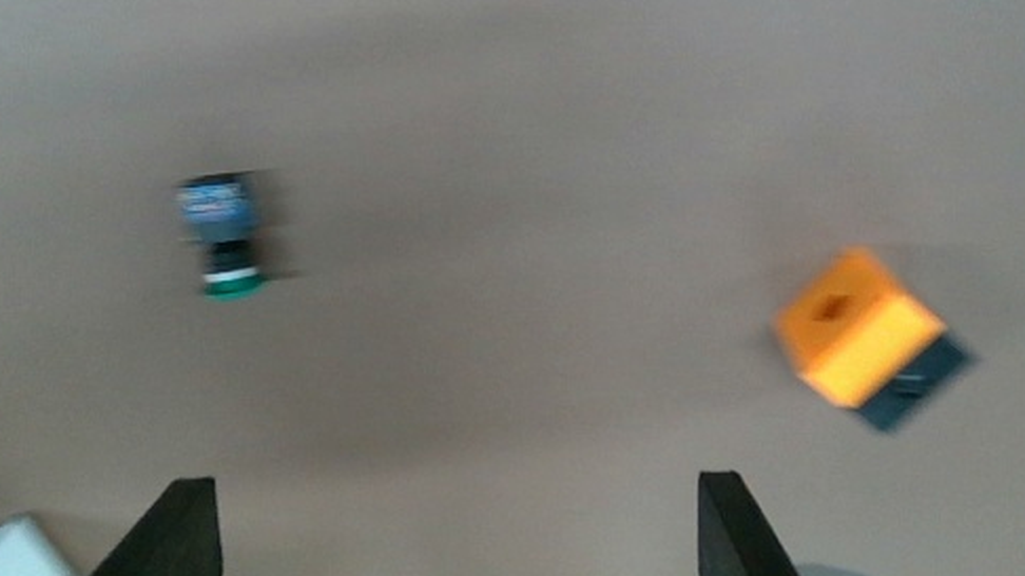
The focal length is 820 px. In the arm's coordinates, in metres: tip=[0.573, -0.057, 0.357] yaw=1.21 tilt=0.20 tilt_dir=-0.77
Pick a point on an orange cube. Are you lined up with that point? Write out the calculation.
Orange cube: pixel (861, 330)
Spot straight below the gripper: (536, 116)
Offset right in the image ≈ 0.187 m
Offset up in the image ≈ -0.108 m
Image right, in the arm's axes = (cos(yaw), sin(yaw)) = (cos(1.21), sin(1.21)) = (0.353, 0.936)
Image up, in the arm's axes = (-sin(yaw), cos(yaw)) = (-0.936, 0.353)
Move = offset right × image right + offset up × image up = 0.187 × (0.353, 0.936) + (-0.108) × (-0.936, 0.353) = (0.167, 0.137) m
Target = tip + move = (0.573, -0.057) + (0.167, 0.137) = (0.740, 0.080) m
Distance to move = √(0.167² + 0.137²) = 0.216 m
Lined up (within 0.02 m)? 0.216 ≥ 0.02, so no
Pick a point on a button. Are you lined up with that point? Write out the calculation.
Button: pixel (224, 235)
Spot straight below the gripper: (536, 116)
Offset right in the image ≈ -0.195 m
Offset up in the image ≈ -0.072 m
Image right, in the arm's axes = (cos(yaw), sin(yaw)) = (cos(1.21), sin(1.21)) = (0.353, 0.936)
Image up, in the arm's axes = (-sin(yaw), cos(yaw)) = (-0.936, 0.353)
Move = offset right × image right + offset up × image up = -0.195 × (0.353, 0.936) + (-0.072) × (-0.936, 0.353) = (-0.001, -0.208) m
Target = tip + move = (0.573, -0.057) + (-0.001, -0.208) = (0.572, -0.265) m
Distance to move = √((-0.001)² + (-0.208)²) = 0.208 m
Lined up (within 0.02 m)? 0.208 ≥ 0.02, so no
